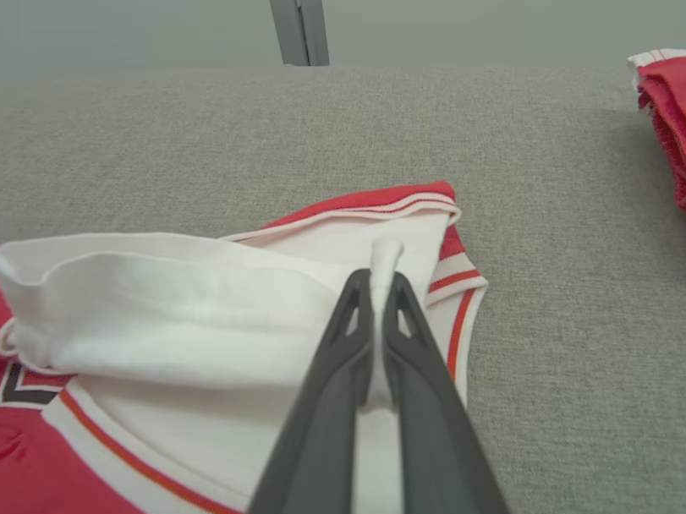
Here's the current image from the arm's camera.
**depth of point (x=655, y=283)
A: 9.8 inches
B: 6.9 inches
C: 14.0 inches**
B

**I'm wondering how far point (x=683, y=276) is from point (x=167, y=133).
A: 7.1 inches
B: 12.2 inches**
B

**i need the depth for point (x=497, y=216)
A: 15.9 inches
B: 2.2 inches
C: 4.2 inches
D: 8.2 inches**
D

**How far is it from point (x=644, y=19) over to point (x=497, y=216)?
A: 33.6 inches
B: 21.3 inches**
B

